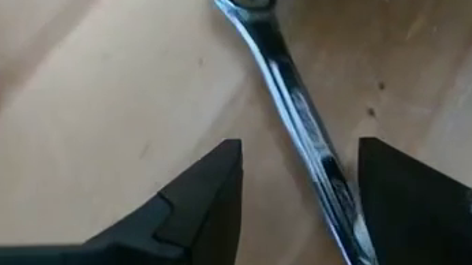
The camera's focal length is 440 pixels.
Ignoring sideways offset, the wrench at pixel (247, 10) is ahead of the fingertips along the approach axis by 0.033 m.
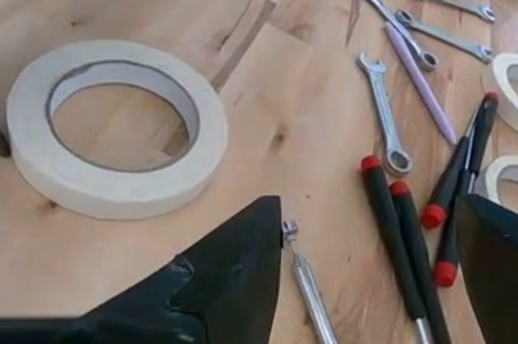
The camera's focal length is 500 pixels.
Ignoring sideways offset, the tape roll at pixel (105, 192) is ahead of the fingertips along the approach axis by 0.120 m.
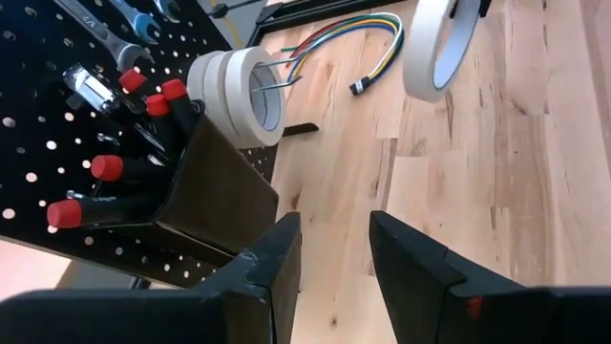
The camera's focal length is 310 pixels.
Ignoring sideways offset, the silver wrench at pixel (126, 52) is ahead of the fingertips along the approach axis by 0.151 m.
